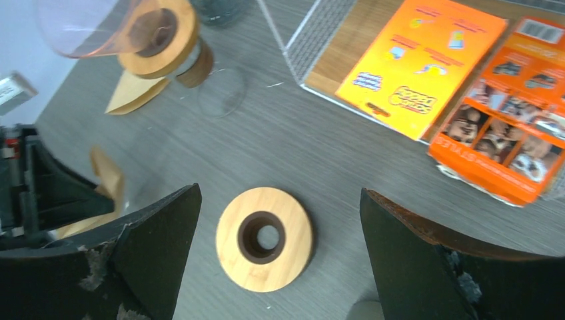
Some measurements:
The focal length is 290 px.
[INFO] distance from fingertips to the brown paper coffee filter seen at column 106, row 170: 30 centimeters.
